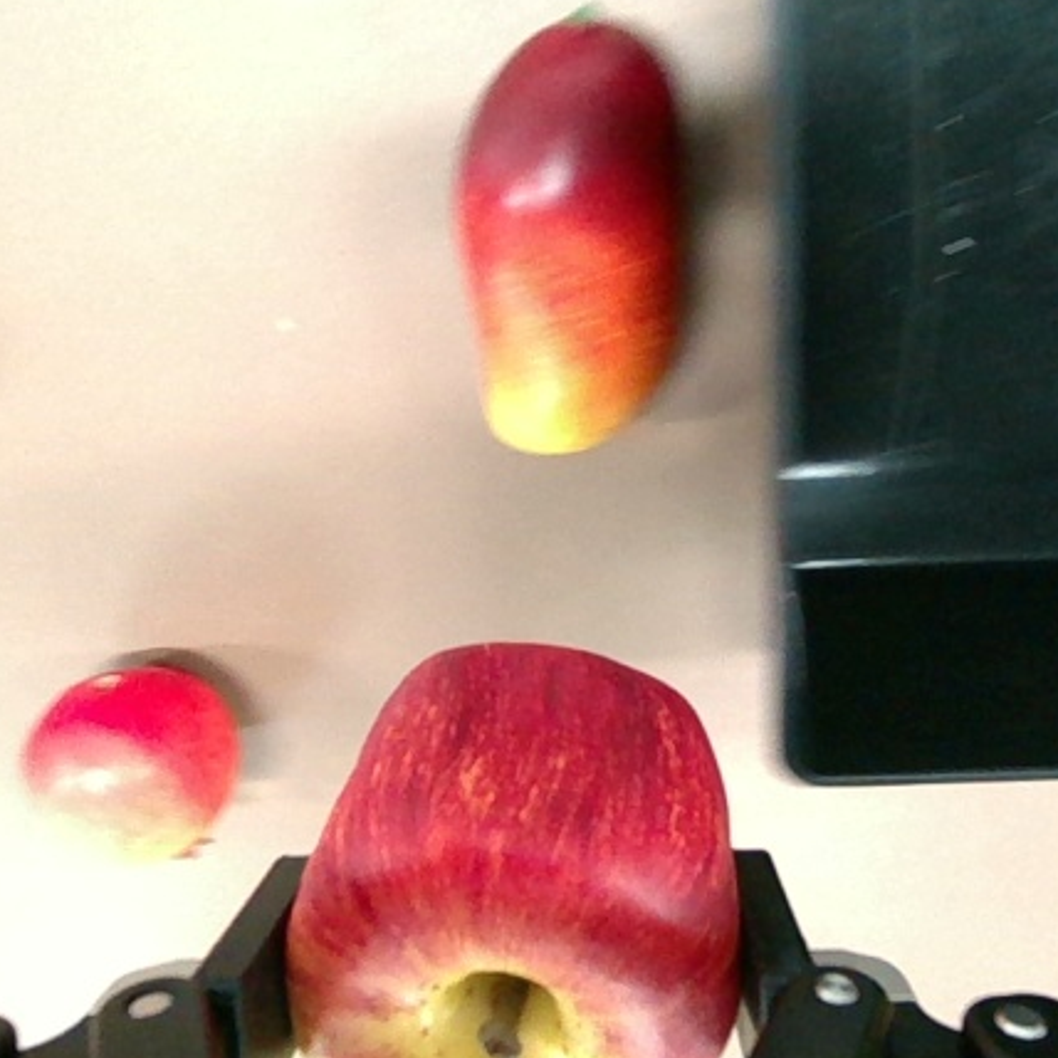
How much distance separates the camera from the smaller red apple @ (132, 760) in centimetres? Use a full sentence. -> The depth of the smaller red apple @ (132, 760) is 35.7cm.
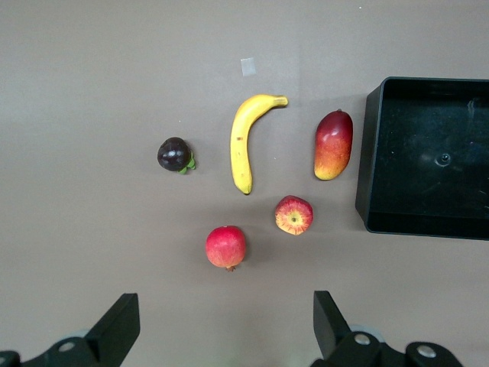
How much distance separates the camera from the banana @ (243, 141) in centimetres? Use a full sentence. -> The depth of the banana @ (243, 141) is 52.8cm.
